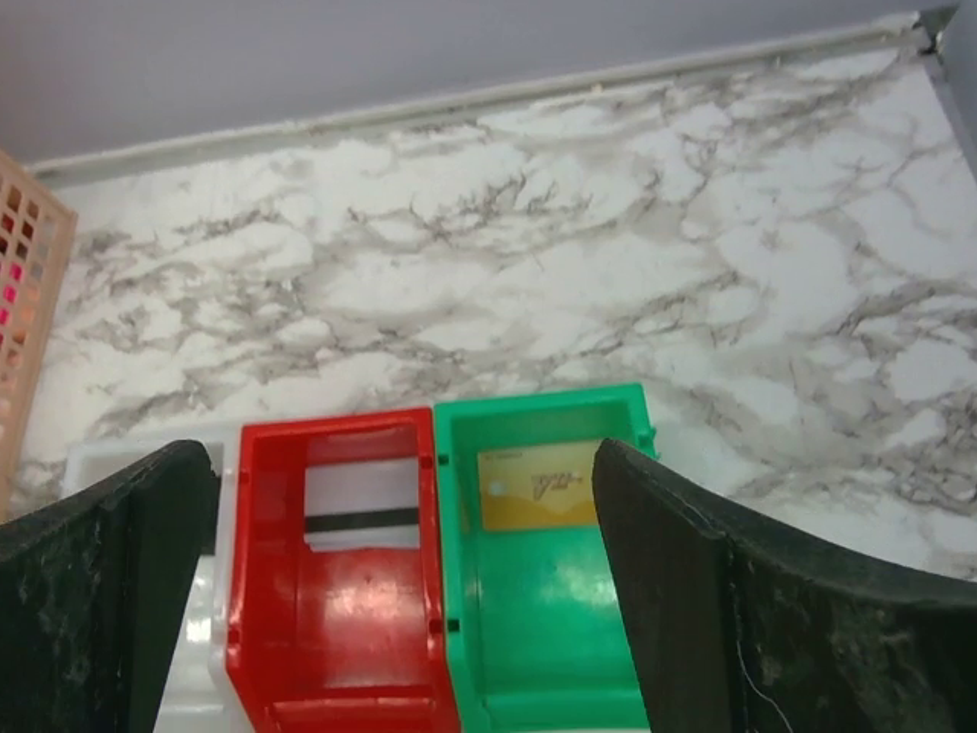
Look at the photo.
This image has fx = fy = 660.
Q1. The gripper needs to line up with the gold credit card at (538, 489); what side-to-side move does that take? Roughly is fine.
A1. 8 cm to the right

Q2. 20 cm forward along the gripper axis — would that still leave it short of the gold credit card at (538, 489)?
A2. no

